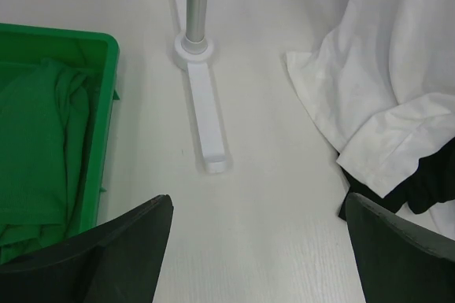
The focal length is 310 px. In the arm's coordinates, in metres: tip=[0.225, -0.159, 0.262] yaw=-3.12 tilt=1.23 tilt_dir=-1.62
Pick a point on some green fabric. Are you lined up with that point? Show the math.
Green fabric: at (44, 105)
Where the gripper would land if it went straight down: (219, 246)
Error right in the image ≈ -0.211 m
Error up in the image ≈ 0.149 m
Image right, in the arm's axes = (cos(yaw), sin(yaw)) = (cos(-3.12), sin(-3.12)) = (-1.000, -0.022)
Image up, in the arm's axes = (-sin(yaw), cos(yaw)) = (0.022, -1.000)
Move = error right × image right + error up × image up = -0.211 × (-1.000, -0.022) + 0.149 × (0.022, -1.000) = (0.214, -0.144) m
New position = tip + move = (0.225, -0.159) + (0.214, -0.144) = (0.439, -0.303) m
Distance to move = √(0.214² + (-0.144)²) = 0.258 m
Lined up (within 0.02 m)? 0.258 ≥ 0.02, so no
